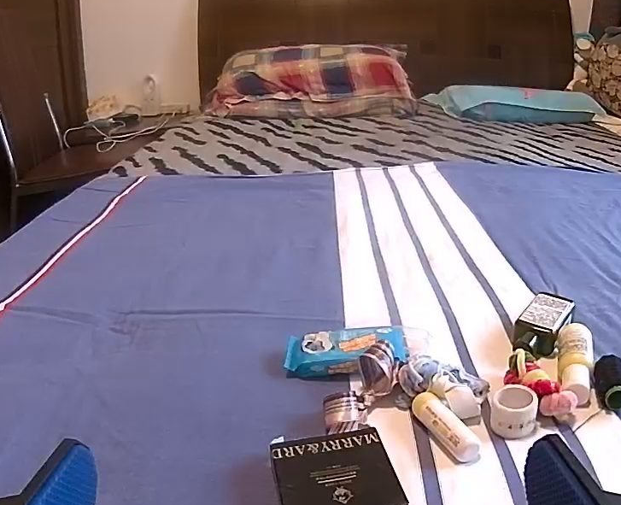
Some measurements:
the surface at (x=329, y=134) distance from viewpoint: 140.6cm
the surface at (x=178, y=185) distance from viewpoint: 96.2cm
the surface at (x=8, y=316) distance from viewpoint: 50.8cm
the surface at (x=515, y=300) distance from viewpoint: 50.6cm
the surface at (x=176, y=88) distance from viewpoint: 205.9cm
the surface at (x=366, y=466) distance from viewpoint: 29.6cm
